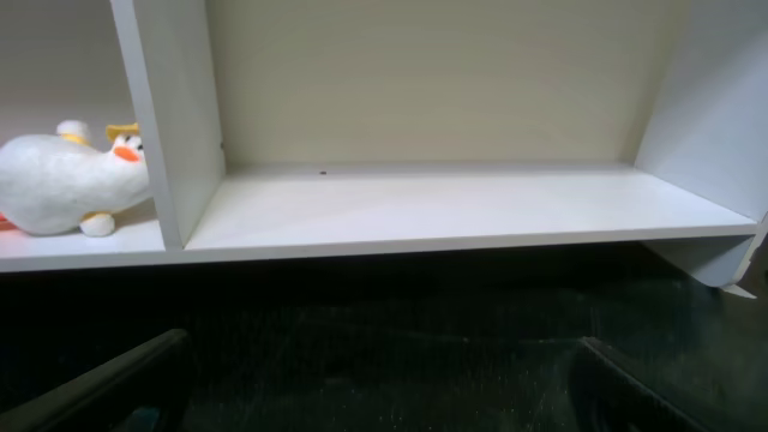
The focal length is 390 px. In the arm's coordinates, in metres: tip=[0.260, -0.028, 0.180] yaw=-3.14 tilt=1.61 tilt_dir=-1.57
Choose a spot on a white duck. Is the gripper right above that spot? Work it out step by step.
White duck: at (70, 185)
Spot straight below the gripper: below the image
Gap right in the image ≈ -0.230 m
Gap up in the image ≈ 0.185 m
Image right, in the arm's axes = (cos(yaw), sin(yaw)) = (cos(-3.14), sin(-3.14)) = (-1.000, -0.002)
Image up, in the arm's axes = (-sin(yaw), cos(yaw)) = (0.002, -1.000)
Move = gap right · image right + gap up · image up = -0.230 · (-1.000, -0.002) + 0.185 · (0.002, -1.000) = (0.230, -0.185) m
New position = tip + move = (0.260, -0.028) + (0.230, -0.185) = (0.490, -0.213) m
Distance to move = √(0.230² + (-0.185)²) = 0.295 m
Lined up (within 0.02 m)? 0.295 ≥ 0.02, so no
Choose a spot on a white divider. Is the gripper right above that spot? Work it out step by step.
White divider: at (161, 24)
Spot straight below the gripper: below the image
Gap right in the image ≈ -0.159 m
Gap up in the image ≈ 0.225 m
Image right, in the arm's axes = (cos(yaw), sin(yaw)) = (cos(-3.14), sin(-3.14)) = (-1.000, -0.002)
Image up, in the arm's axes = (-sin(yaw), cos(yaw)) = (0.002, -1.000)
Move = gap right · image right + gap up · image up = -0.159 · (-1.000, -0.002) + 0.225 · (0.002, -1.000) = (0.159, -0.225) m
New position = tip + move = (0.260, -0.028) + (0.159, -0.225) = (0.419, -0.253) m
Distance to move = √(0.159² + (-0.225)²) = 0.276 m
Lined up (within 0.02 m)? 0.276 ≥ 0.02, so no
